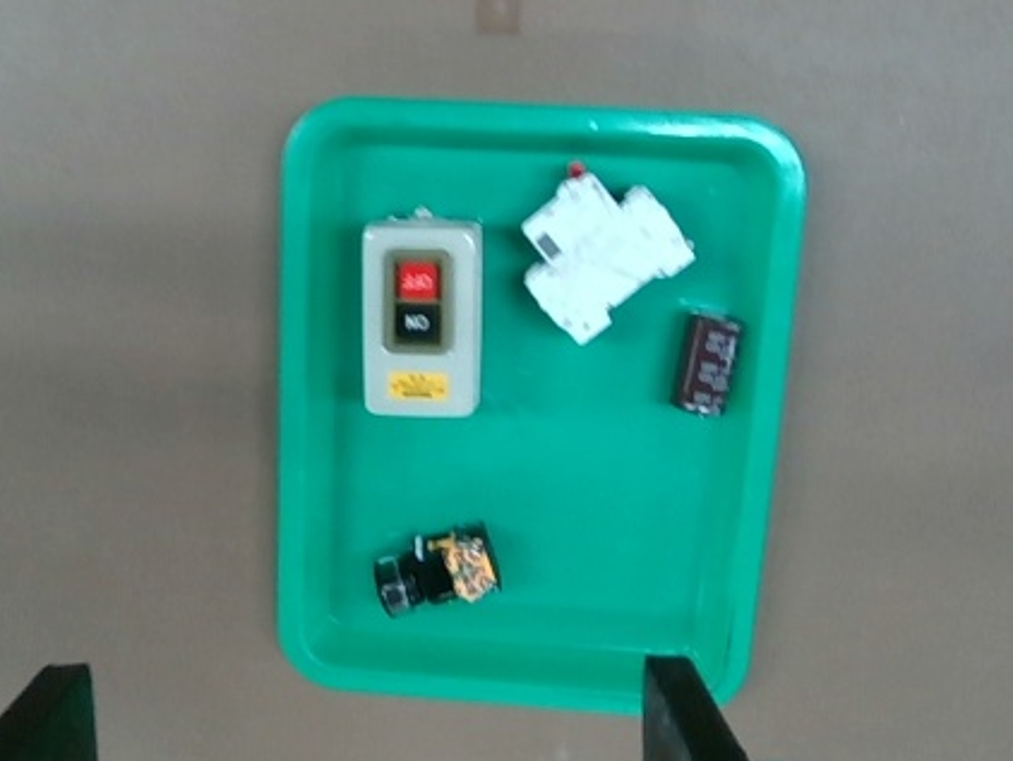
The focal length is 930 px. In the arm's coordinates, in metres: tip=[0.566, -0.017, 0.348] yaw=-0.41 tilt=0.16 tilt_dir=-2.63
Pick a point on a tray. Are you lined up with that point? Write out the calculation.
Tray: at (625, 502)
Going straight down, the gripper lands at: (471, 322)
Gap right in the image ≈ 0.081 m
Gap up in the image ≈ -0.112 m
Image right, in the arm's axes = (cos(yaw), sin(yaw)) = (cos(-0.41), sin(-0.41)) = (0.917, -0.399)
Image up, in the arm's axes = (-sin(yaw), cos(yaw)) = (0.399, 0.917)
Move = gap right × image right + gap up × image up = 0.081 × (0.917, -0.399) + (-0.112) × (0.399, 0.917) = (0.030, -0.135) m
New position = tip + move = (0.566, -0.017) + (0.030, -0.135) = (0.596, -0.152) m
Distance to move = √(0.030² + (-0.135)²) = 0.138 m
Lined up (within 0.02 m)? 0.138 ≥ 0.02, so no
